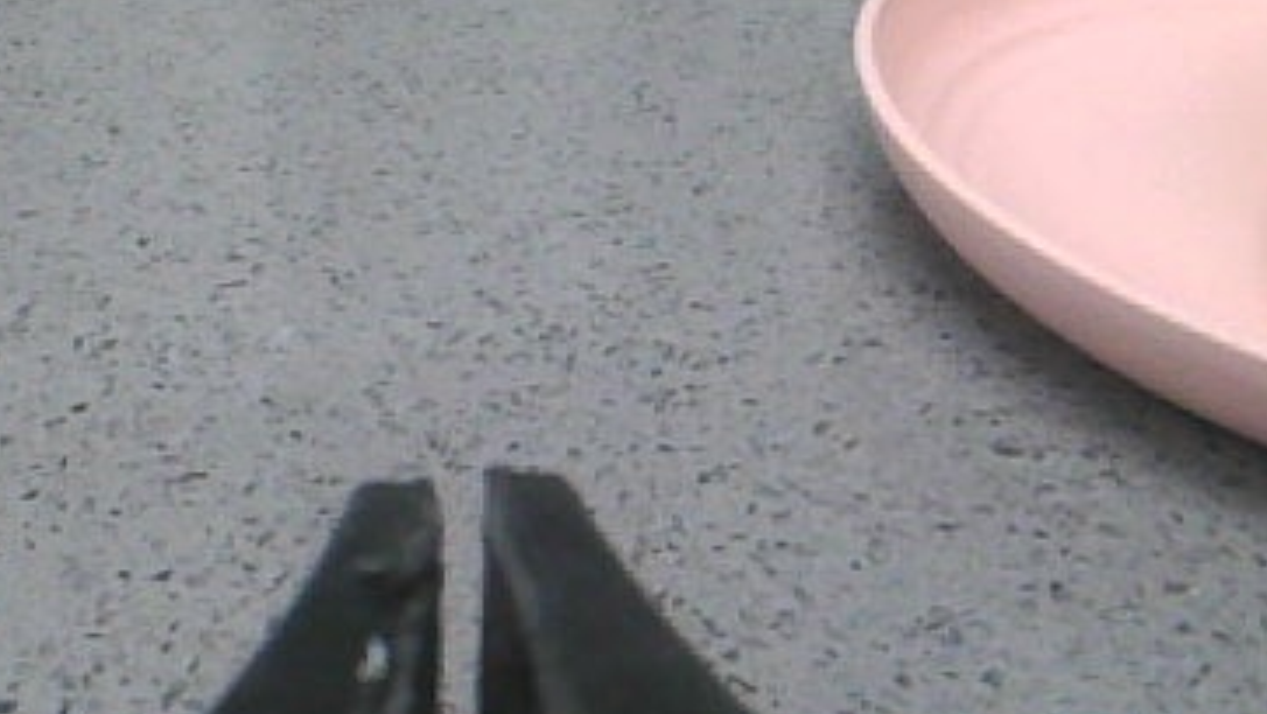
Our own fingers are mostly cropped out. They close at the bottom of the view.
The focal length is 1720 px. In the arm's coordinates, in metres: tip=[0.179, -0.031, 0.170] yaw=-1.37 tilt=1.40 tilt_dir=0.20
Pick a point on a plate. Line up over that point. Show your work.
Plate: pixel (1097, 78)
Where the gripper would land: below the picture
Offset right in the picture ≈ 0.123 m
Offset up in the picture ≈ 0.203 m
Picture right, in the arm's axes = (cos(yaw), sin(yaw)) = (cos(-1.37), sin(-1.37)) = (0.199, -0.980)
Picture up, in the arm's axes = (-sin(yaw), cos(yaw)) = (0.980, 0.199)
Move = offset right × picture right + offset up × picture up = 0.123 × (0.199, -0.980) + 0.203 × (0.980, 0.199) = (0.223, -0.080) m
New position = tip + move = (0.179, -0.031) + (0.223, -0.080) = (0.402, -0.111) m
Length of the move = √(0.223² + (-0.080)²) = 0.237 m
Lined up before the move (within 0.02 m)? 0.237 ≥ 0.02, so no
